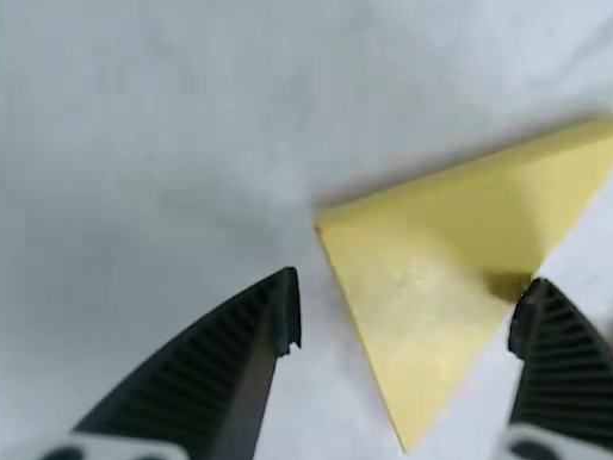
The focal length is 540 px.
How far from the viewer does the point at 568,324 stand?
0.348ft

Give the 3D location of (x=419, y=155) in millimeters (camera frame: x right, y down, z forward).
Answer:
(27, -18, 128)

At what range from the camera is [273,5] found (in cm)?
11.6

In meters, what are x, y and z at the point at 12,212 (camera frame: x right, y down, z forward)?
(-0.073, -0.004, 0.137)

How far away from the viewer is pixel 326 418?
6.38 inches

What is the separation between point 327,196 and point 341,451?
82mm

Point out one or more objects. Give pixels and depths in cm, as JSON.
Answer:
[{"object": "flat yellow triangle", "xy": [454, 246], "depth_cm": 12.9}]

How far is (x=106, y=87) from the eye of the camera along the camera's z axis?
0.12m

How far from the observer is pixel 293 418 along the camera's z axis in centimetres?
16.2

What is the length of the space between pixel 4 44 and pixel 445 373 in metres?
0.13

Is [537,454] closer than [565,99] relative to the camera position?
Yes

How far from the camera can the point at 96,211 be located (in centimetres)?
13.8

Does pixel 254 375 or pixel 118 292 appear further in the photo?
pixel 118 292

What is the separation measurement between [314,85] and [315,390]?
0.09 meters

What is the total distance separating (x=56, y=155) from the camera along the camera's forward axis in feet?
0.43

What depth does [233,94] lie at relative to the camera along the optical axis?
0.410ft

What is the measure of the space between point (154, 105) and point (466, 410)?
0.389 ft

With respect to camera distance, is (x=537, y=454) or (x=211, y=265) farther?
(x=211, y=265)
